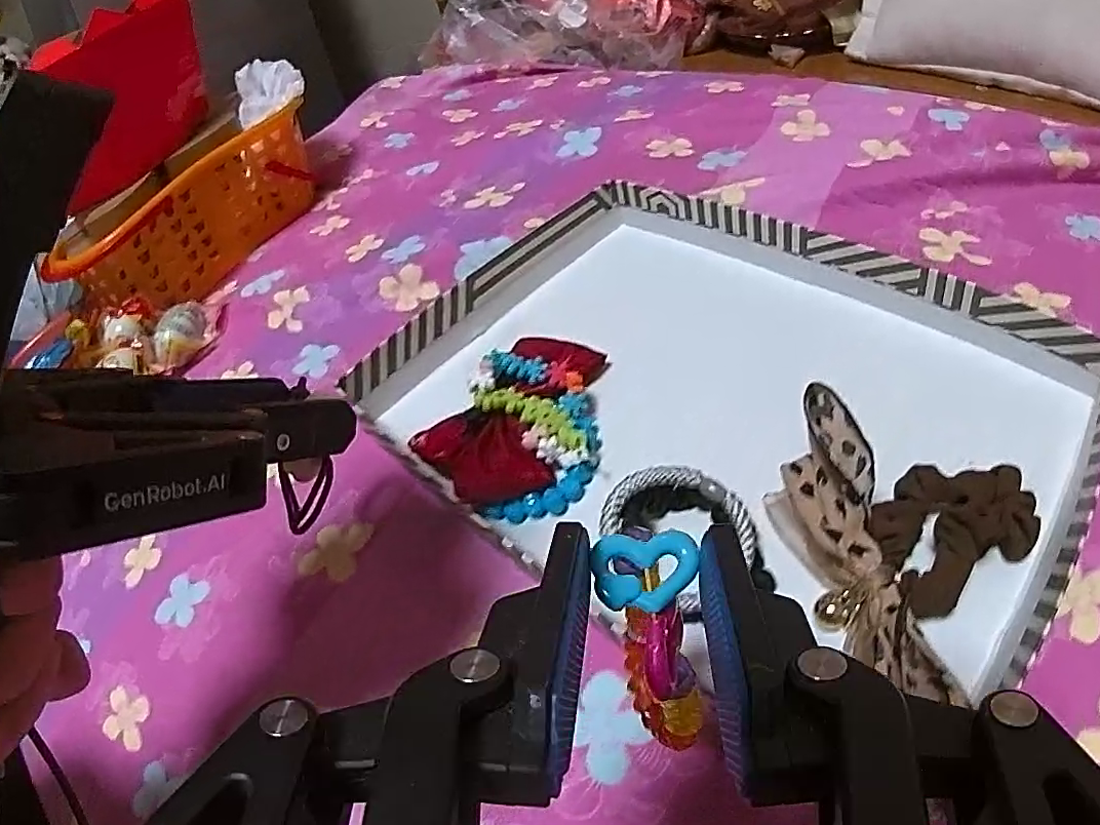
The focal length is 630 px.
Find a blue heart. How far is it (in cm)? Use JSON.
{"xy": [617, 588], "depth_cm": 12.1}
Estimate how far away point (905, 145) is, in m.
0.447
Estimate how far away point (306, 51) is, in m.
1.172
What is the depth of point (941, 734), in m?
0.066
